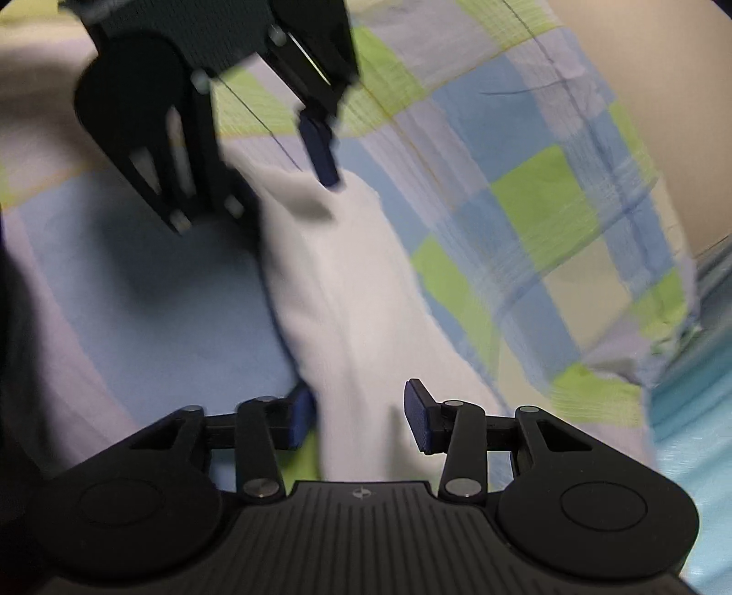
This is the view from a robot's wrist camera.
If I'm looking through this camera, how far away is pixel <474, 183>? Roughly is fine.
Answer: 47cm
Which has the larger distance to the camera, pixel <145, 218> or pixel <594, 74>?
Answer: pixel <594, 74>
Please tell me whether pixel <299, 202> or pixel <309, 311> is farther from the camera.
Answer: pixel <299, 202>
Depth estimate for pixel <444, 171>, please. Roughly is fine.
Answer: 47cm
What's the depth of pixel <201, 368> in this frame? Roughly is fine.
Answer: 14cm
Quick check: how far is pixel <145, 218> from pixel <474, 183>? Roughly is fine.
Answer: 46cm
